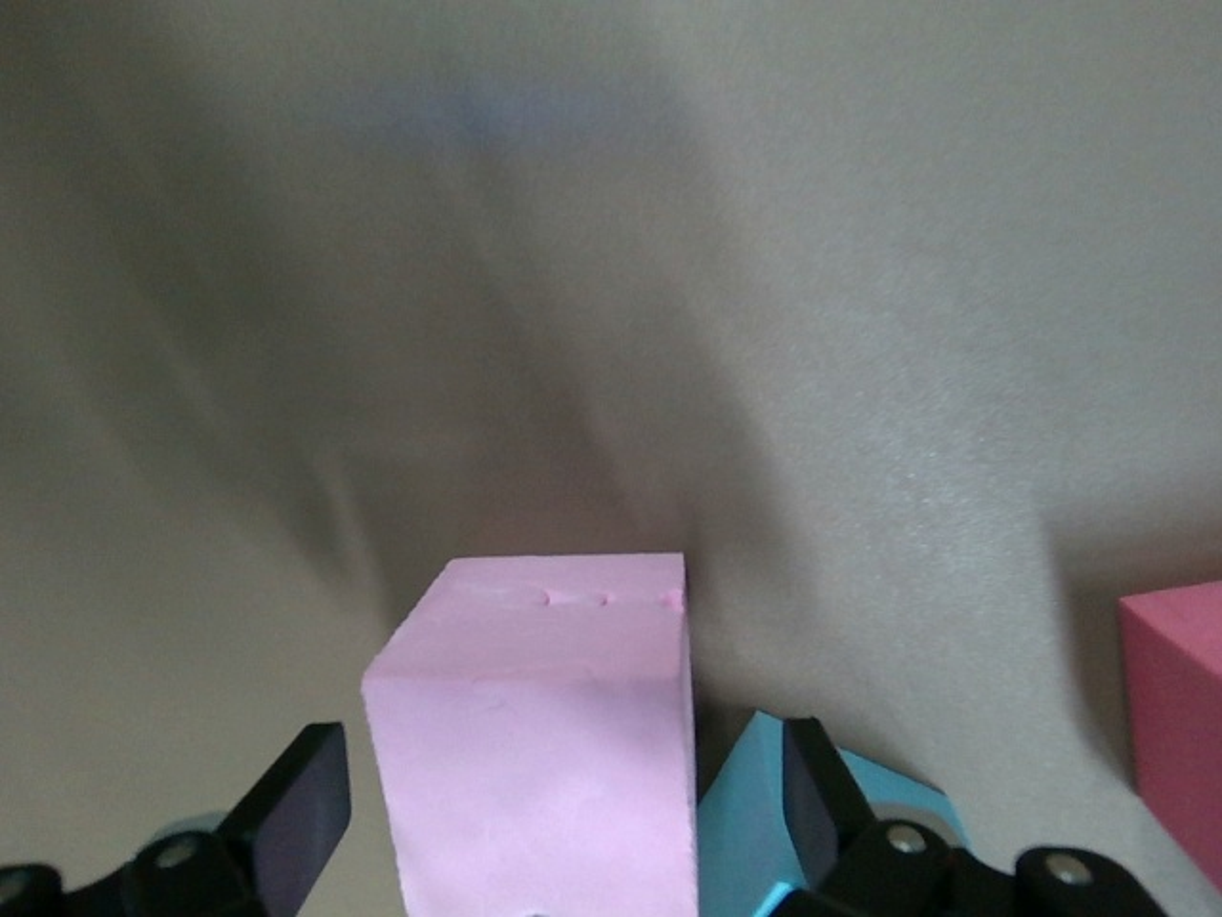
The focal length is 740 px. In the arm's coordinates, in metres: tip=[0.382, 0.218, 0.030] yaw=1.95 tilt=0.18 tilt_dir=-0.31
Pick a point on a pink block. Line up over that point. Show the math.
Pink block: pixel (539, 734)
Where the gripper would land: (566, 730)
Error right in the picture ≈ 0.000 m
Error up in the picture ≈ 0.017 m
Picture right, in the arm's axes = (cos(yaw), sin(yaw)) = (cos(1.95), sin(1.95)) = (-0.370, 0.929)
Picture up, in the arm's axes = (-sin(yaw), cos(yaw)) = (-0.929, -0.370)
Move = error right × picture right + error up × picture up = 0.000 × (-0.370, 0.929) + 0.017 × (-0.929, -0.370) = (-0.016, -0.006) m
New position = tip + move = (0.382, 0.218) + (-0.016, -0.006) = (0.366, 0.212) m
Length of the move = √((-0.016)² + (-0.006)²) = 0.017 m
Lined up to begin with (within 0.02 m)? 0.017 < 0.02, so yes
